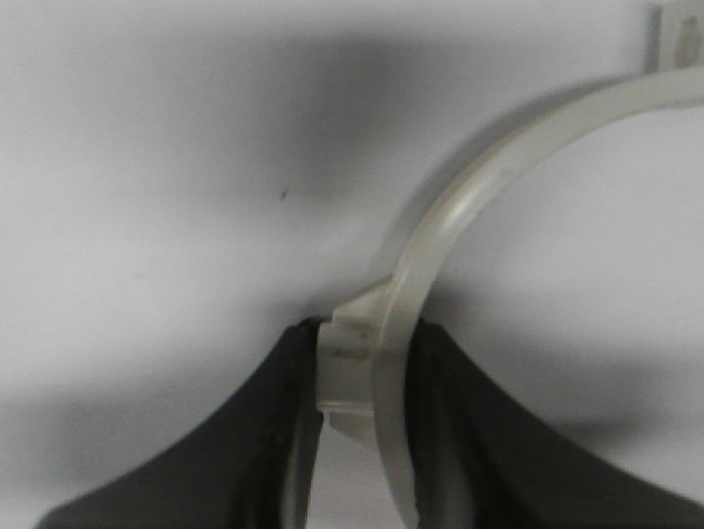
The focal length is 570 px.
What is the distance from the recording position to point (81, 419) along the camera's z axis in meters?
0.119

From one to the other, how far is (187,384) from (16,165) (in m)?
0.054

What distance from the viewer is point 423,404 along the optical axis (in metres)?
0.105

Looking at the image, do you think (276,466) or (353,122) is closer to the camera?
(276,466)

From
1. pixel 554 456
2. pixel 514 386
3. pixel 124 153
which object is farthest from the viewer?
pixel 514 386

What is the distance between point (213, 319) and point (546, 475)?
0.073 metres

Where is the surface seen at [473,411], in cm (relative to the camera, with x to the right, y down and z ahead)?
(1.8, 2.1, 8.3)

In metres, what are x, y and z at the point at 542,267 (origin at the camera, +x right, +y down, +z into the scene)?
(0.042, 0.001, 0.125)

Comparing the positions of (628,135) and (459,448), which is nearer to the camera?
(459,448)

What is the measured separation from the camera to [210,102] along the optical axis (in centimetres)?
10.9

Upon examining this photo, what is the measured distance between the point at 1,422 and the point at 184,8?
0.089m

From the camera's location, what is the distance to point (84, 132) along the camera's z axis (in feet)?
0.352

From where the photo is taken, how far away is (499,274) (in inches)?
4.87

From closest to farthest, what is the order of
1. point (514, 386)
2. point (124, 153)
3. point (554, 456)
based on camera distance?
point (554, 456), point (124, 153), point (514, 386)

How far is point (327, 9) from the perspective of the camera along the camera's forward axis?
10.9cm

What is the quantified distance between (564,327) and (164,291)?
8.7 cm

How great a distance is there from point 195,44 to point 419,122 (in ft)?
0.151

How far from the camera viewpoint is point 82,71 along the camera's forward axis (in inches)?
4.13

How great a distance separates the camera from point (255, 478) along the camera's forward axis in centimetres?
6.7

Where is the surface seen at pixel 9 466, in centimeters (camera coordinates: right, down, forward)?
(-6.9, 4.1, 11.9)

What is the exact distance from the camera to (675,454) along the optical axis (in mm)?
140

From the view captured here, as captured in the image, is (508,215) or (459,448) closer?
(459,448)
